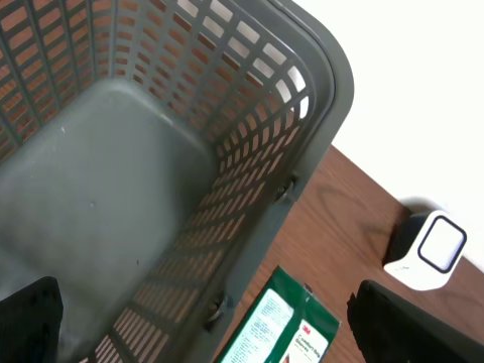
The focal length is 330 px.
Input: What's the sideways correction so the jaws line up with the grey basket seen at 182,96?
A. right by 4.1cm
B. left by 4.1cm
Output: B. left by 4.1cm
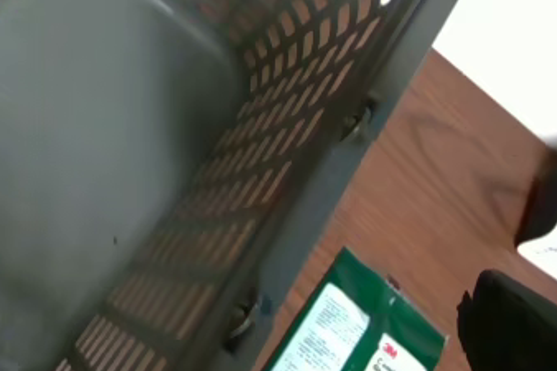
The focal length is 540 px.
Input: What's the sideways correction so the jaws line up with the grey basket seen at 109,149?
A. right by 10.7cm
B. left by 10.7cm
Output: B. left by 10.7cm
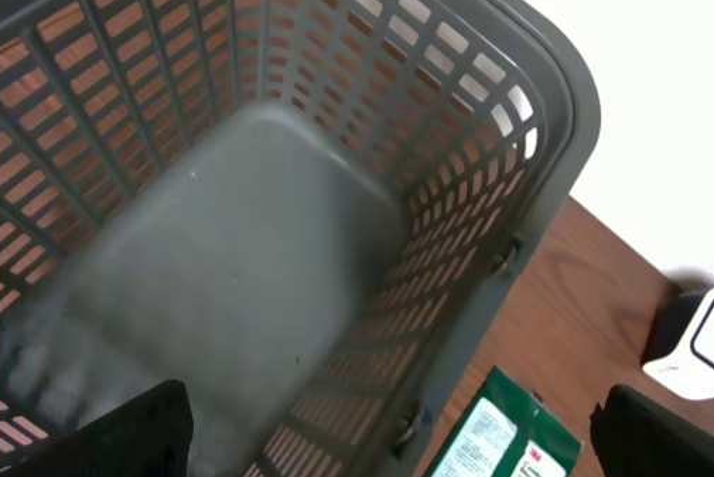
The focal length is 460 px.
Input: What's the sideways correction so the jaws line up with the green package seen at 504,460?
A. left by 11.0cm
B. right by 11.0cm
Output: B. right by 11.0cm
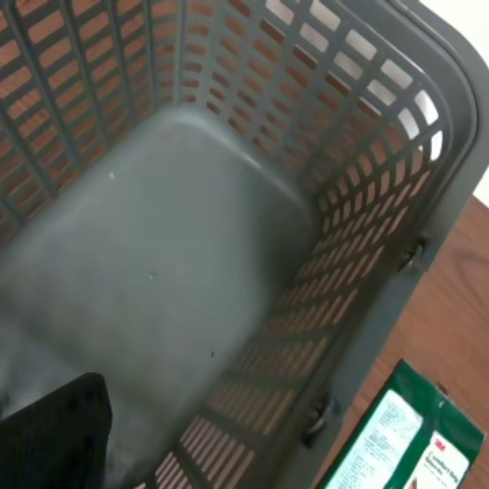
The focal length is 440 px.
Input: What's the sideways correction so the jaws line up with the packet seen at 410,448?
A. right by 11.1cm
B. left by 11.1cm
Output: A. right by 11.1cm
